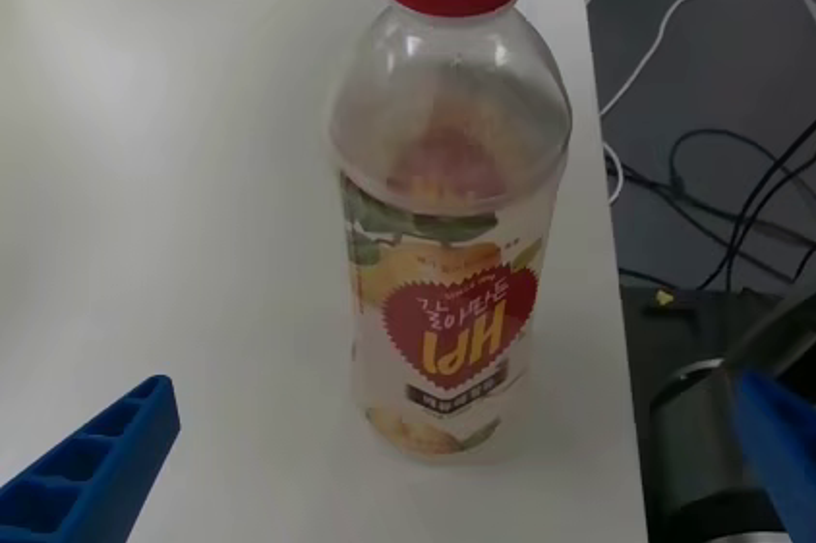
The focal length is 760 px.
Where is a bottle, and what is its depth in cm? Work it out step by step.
Position in the image: (451, 194)
Opposite edges: (332, 140), (560, 181)
Span in the image = sqrt((560 - 332)^2 + (181 - 140)^2) = 232 px
Actual span ≈ 6.1 cm
Depth = focal length * actual span / span in the image = 760 * 6.1 / 232 = 20.0 cm
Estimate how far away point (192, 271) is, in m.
0.352
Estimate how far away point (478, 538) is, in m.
0.270
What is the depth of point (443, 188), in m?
0.186
